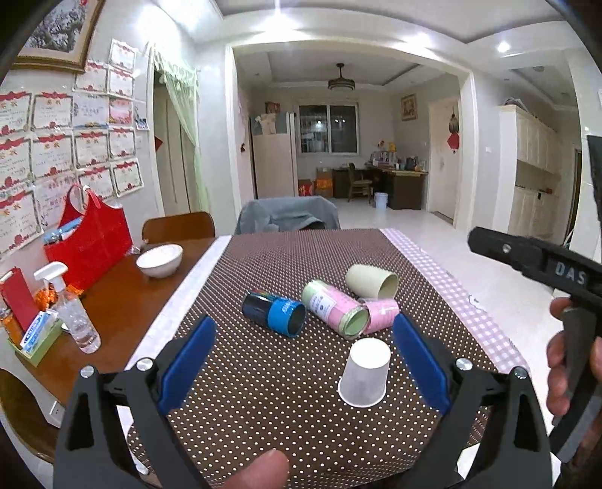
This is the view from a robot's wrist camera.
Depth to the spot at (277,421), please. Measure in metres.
0.251

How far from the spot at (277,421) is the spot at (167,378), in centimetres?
26.2

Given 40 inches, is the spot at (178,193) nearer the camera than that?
nope

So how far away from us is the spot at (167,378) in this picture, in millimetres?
63

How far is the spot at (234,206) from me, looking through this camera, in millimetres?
2471

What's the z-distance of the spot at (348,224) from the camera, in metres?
3.209

